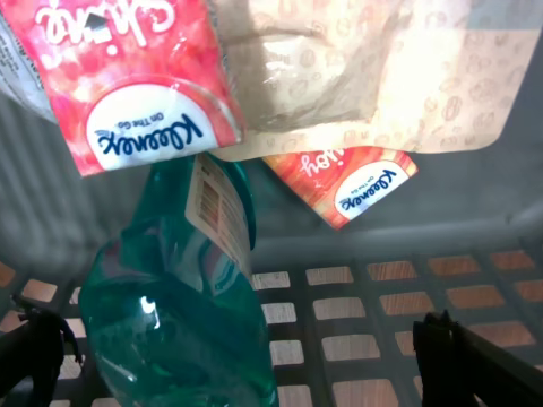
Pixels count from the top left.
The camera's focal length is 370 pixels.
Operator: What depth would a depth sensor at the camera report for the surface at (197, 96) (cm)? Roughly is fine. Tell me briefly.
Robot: It's 9cm away.
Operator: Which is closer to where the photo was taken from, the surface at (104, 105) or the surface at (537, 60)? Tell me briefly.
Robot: Pretty sure it's the surface at (104, 105).
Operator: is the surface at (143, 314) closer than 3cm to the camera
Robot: nope
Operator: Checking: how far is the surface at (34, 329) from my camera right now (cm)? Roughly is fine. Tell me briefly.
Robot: Somewhere near 8cm.
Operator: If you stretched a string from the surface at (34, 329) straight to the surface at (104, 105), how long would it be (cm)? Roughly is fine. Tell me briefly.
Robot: Approximately 6cm.
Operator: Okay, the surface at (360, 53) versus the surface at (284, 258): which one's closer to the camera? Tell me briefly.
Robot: It looks like the surface at (360, 53) is nearer.
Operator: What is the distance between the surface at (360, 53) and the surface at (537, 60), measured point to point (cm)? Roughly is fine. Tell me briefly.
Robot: Approximately 12cm.
